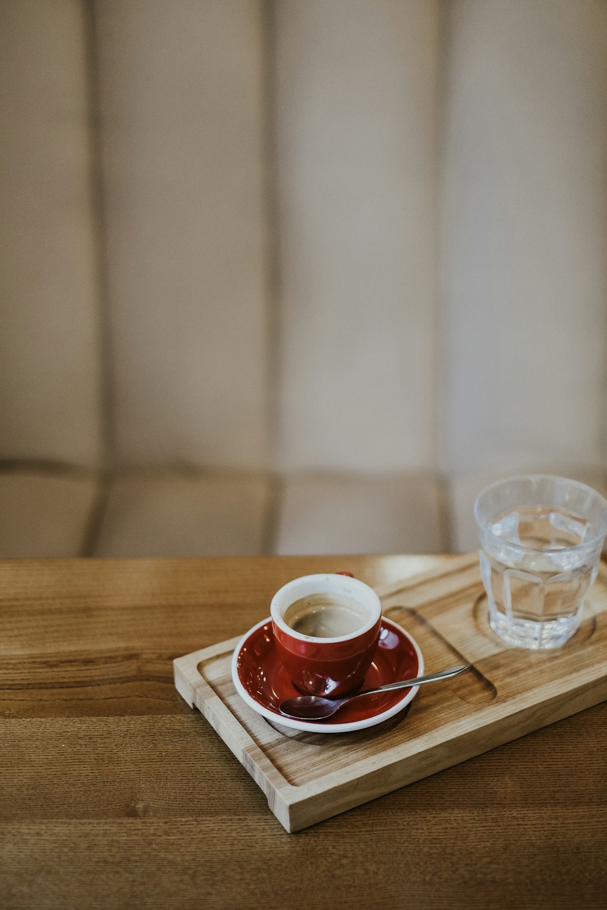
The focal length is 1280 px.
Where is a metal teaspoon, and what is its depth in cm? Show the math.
Location: (335, 704)
Edge pixels: (280, 713), (468, 667)
Size in the image = √((468 − 280)² + (713 − 667)²) = 194 px
True size ≈ 11.5 cm
Distance = focal length × true size ÷ size in the image = 1280 × 11.5 ÷ 194 = 75.9 cm
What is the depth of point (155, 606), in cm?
92.6
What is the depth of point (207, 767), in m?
0.76
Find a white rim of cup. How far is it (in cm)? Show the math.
Location: (325, 589)
Edge pixels: (271, 603), (380, 600)
Size in the image = √((380 − 271)² + (603 − 600)²) = 109 px
True size ≈ 6.9 cm
Distance = focal length × true size ÷ size in the image = 1280 × 6.9 ÷ 109 = 81.0 cm
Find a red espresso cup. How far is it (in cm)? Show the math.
Location: (324, 648)
Edge pixels: (324, 575), (328, 697)
Size in the image = √((328 − 324)² + (697 − 575)²) = 122 px
True size ≈ 7.3 cm
Distance = focal length × true size ÷ size in the image = 1280 × 7.3 ÷ 122 = 76.6 cm
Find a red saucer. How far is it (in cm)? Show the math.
Location: (352, 715)
Edge pixels: (232, 677), (417, 675)
Size in the image = √((417 − 232)² + (677 − 675)²) = 185 px
True size ≈ 11.6 cm
Distance = focal length × true size ÷ size in the image = 1280 × 11.6 ÷ 185 = 80.3 cm
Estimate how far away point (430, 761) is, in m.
0.75
